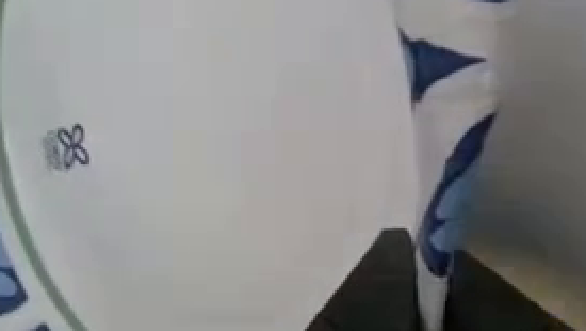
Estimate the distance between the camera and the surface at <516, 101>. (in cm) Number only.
22
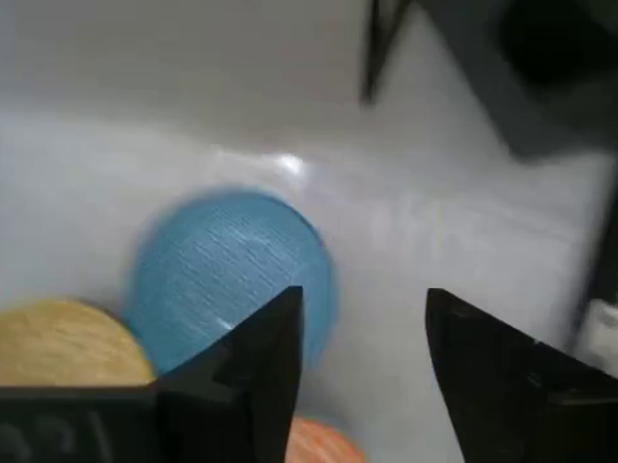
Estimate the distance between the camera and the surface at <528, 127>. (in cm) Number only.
29
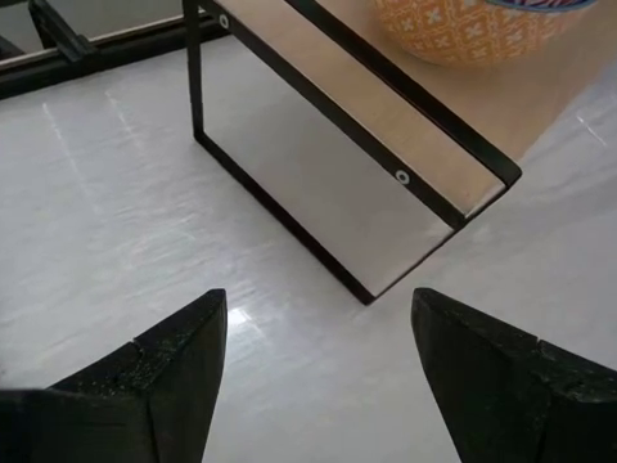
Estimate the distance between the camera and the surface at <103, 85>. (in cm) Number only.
36
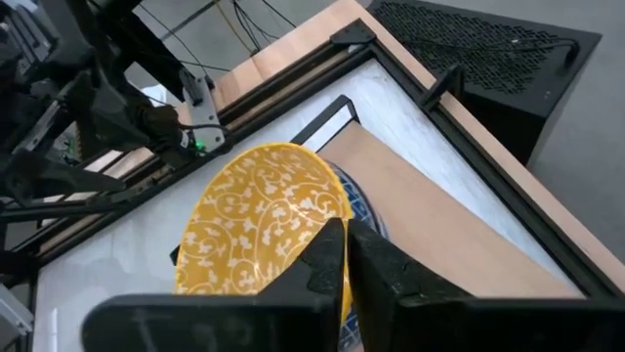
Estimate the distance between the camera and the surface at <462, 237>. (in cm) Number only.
23
